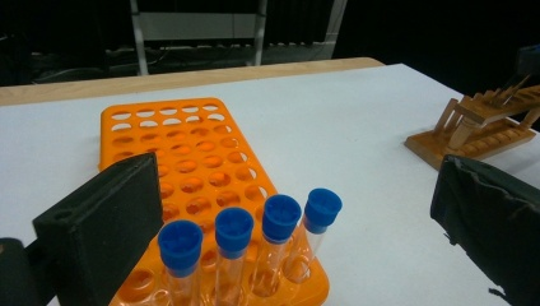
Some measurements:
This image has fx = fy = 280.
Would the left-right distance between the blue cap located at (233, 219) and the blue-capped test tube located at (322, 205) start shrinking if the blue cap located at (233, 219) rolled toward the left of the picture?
no

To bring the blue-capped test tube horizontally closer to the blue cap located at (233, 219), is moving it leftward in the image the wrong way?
no

